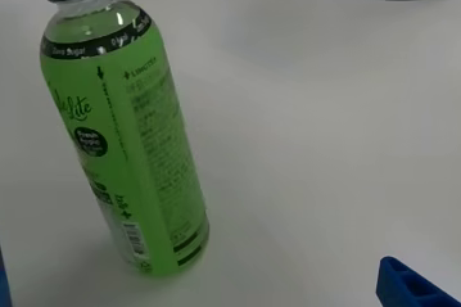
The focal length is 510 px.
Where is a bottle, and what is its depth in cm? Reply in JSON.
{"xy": [109, 73], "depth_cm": 23.3}
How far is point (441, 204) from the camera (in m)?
0.329
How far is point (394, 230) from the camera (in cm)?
32.0
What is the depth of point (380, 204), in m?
0.338
